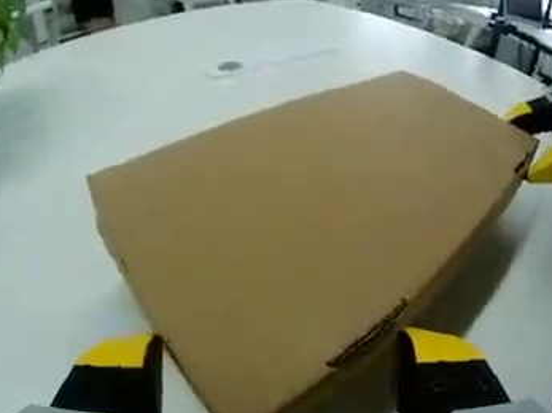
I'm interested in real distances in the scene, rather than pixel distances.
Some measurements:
> For the log: distance between point (441, 205) and point (104, 73)?
about 60.6 centimeters
> Say whether point (503, 202) is located less than 23 centimeters from the camera that shot this. Answer yes or no.
yes
> Say whether point (470, 188) is located less than 22 centimeters from the camera that shot this. Answer yes or no.
yes
